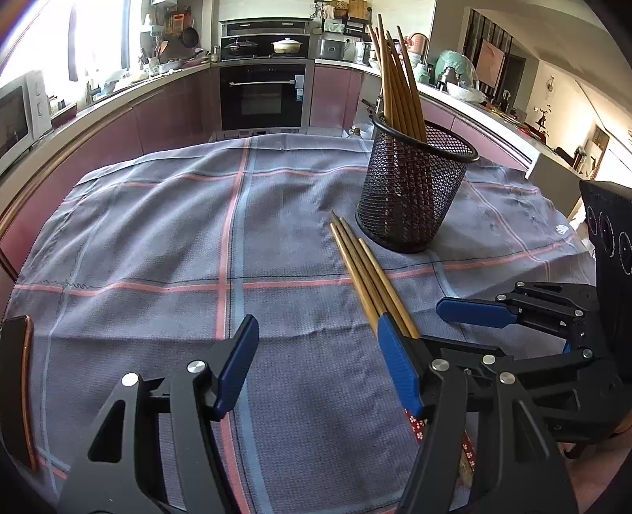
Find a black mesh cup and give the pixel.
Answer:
(411,198)

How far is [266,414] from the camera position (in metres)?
0.11

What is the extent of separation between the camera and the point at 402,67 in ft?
0.54

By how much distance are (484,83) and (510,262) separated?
3.87 m

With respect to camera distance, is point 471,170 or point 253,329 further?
point 471,170

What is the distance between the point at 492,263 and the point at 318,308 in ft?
0.62

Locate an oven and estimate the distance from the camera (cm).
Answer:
(263, 95), 179.1 cm

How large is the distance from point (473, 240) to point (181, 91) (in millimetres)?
1587

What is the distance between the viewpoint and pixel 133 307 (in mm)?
134

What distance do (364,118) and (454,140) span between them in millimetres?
1893

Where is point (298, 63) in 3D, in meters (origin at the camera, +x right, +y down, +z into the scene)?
(-0.163, -1.645, 1.600)

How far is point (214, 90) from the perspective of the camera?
5.327 feet

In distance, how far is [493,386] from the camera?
0.06 m

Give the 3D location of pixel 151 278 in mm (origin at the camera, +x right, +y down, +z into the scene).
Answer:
(-126, 17, 152)

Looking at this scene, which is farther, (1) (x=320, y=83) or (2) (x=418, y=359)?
(1) (x=320, y=83)

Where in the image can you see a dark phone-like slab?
[18,392]

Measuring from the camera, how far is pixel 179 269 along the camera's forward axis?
0.16m

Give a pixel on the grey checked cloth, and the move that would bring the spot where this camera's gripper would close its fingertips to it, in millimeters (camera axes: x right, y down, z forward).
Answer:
(158, 245), offset (-133, -43, 42)

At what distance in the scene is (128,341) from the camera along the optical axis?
116 millimetres

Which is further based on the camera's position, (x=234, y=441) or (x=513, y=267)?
(x=513, y=267)

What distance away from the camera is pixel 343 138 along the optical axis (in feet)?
1.14
